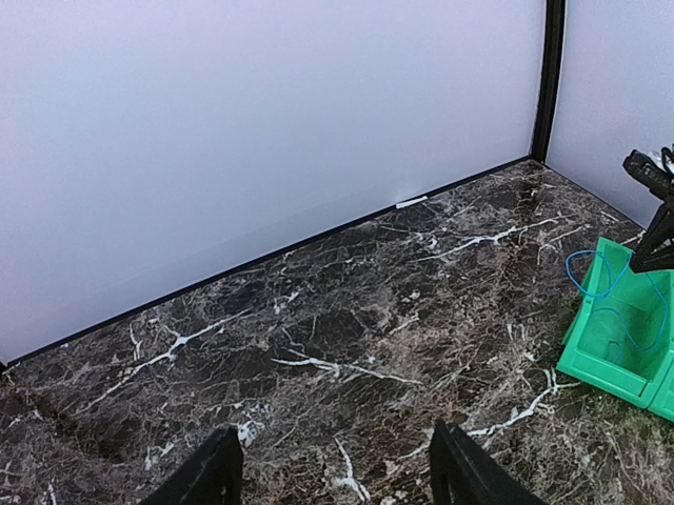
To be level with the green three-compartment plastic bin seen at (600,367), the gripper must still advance 152 millimeters.
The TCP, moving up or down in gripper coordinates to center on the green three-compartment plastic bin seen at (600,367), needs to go 134 millimeters down.
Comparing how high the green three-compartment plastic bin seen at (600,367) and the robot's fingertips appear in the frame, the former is higher.
